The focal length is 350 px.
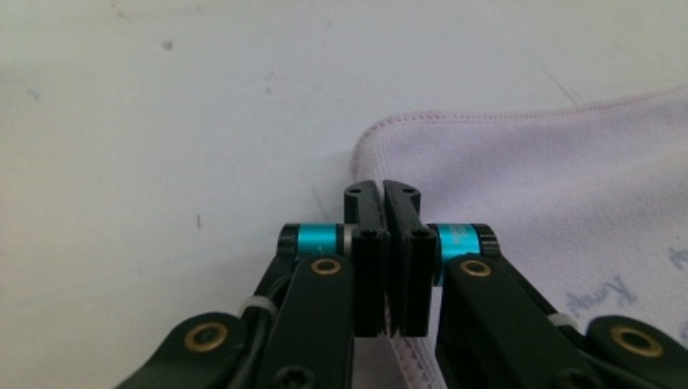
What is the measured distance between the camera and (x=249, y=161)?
0.139 metres

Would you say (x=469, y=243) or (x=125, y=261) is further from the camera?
(x=125, y=261)

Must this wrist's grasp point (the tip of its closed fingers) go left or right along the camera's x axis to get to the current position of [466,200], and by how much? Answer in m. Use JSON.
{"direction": "right", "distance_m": 0.035}

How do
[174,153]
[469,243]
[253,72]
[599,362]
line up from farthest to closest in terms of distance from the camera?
1. [253,72]
2. [174,153]
3. [469,243]
4. [599,362]

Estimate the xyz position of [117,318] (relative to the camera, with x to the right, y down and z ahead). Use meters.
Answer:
(-0.067, 0.037, 0.104)

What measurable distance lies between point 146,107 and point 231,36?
60 millimetres

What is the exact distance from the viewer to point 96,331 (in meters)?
0.101

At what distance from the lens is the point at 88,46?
16.5 cm

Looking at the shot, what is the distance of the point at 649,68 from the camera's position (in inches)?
8.08

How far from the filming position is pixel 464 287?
0.216 feet

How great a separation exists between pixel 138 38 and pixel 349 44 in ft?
0.345

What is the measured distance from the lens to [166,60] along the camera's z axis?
0.166m

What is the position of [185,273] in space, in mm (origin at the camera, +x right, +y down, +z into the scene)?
(-51, 25, 113)

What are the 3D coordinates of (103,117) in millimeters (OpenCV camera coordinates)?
(-99, -32, 143)

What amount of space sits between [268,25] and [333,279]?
16.6 cm

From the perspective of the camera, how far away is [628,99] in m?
0.186

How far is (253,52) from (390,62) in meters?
0.069

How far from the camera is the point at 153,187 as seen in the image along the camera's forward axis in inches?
5.06

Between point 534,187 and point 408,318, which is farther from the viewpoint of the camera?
point 534,187

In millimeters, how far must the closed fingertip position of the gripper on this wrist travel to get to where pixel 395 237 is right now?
29

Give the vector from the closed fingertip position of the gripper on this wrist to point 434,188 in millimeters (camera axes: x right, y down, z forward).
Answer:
(23, -9, 15)

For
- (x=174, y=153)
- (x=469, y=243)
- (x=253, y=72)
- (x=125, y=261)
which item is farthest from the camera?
(x=253, y=72)

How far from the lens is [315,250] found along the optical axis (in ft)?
0.268

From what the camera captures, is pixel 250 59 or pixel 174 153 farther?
pixel 250 59

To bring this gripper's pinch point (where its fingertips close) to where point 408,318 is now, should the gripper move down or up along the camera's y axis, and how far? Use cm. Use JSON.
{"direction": "down", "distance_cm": 2.1}

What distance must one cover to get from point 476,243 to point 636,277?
0.095 meters
